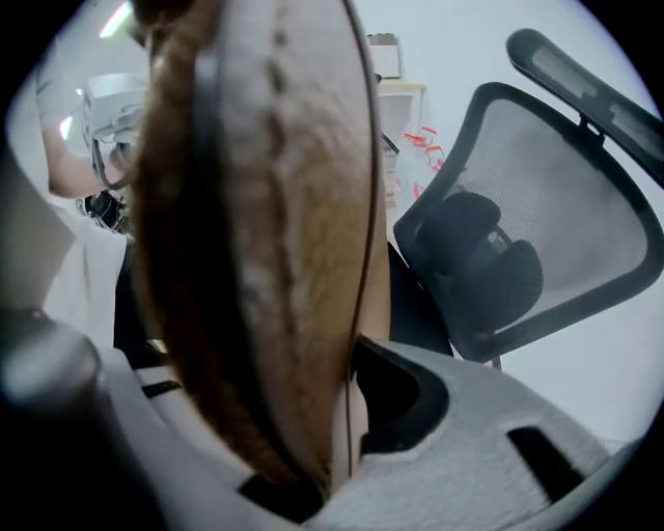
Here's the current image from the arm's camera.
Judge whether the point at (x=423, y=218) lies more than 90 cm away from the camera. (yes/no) no
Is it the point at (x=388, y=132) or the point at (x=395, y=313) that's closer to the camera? the point at (x=395, y=313)
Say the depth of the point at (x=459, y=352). about 35.2 cm
